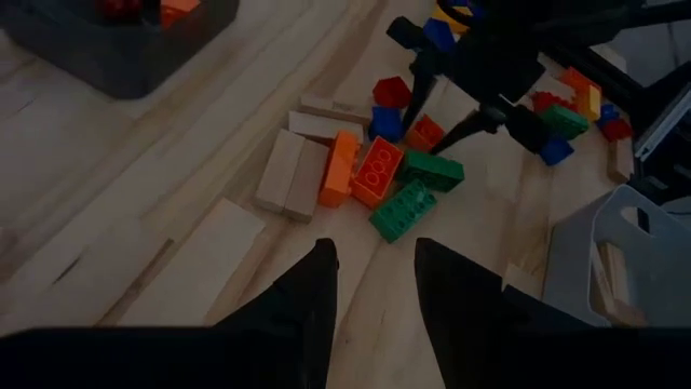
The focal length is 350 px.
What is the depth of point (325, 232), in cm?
31.0
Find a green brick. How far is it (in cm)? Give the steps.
Position in the image: (402, 211)
Opposite edges: (393, 198), (414, 224)
Size in pixels = √((414 - 393)² + (224 - 198)²) = 33 px
Physical size ≈ 3.1 cm
Depth = focal length · physical size / size in pixels = 350 · 3.1 / 33 = 32.9 cm
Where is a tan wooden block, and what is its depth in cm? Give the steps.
Position in the image: (279, 172)
Opposite edges: (266, 166), (292, 175)
Size in pixels = √((292 - 266)² + (175 - 166)²) = 28 px
Physical size ≈ 2.4 cm
Depth = focal length · physical size / size in pixels = 350 · 2.4 / 28 = 30.0 cm
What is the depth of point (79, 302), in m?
0.226
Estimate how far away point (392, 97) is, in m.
0.386
